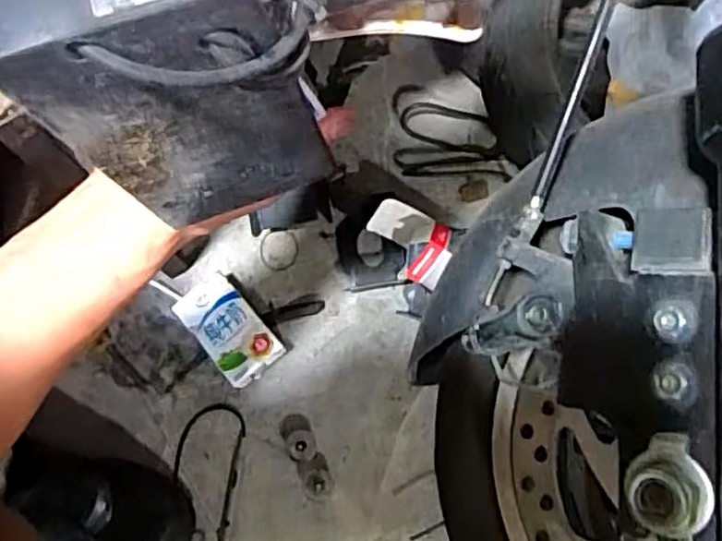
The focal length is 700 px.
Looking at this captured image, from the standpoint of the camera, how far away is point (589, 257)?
0.714 feet

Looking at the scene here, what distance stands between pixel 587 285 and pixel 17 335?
30.0cm

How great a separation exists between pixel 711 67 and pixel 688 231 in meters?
0.047

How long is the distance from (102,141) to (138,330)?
52.4 centimetres

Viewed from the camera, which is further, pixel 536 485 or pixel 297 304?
pixel 297 304

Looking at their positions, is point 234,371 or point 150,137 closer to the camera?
point 150,137

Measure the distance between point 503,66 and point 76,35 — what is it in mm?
503

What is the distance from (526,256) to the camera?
0.246 m

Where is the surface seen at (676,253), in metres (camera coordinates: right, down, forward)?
(0.092, -0.005, 0.206)

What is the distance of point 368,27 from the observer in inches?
11.56

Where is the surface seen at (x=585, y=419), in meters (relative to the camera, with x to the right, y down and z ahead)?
(0.080, 0.053, 0.249)

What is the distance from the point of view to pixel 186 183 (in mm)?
317

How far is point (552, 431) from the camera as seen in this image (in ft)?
0.846

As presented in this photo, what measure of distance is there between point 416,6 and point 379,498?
1.808 ft

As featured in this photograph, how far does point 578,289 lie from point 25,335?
0.965ft

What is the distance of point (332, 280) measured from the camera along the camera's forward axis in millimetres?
766

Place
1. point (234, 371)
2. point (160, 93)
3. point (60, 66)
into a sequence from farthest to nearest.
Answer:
point (234, 371), point (160, 93), point (60, 66)

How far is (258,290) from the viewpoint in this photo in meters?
0.764

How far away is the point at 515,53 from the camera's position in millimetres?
667

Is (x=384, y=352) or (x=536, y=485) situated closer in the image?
(x=536, y=485)

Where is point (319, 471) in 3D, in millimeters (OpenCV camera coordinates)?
(-42, 204, 715)

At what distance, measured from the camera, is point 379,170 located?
0.785 metres

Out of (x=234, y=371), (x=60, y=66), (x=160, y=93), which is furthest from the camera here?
(x=234, y=371)
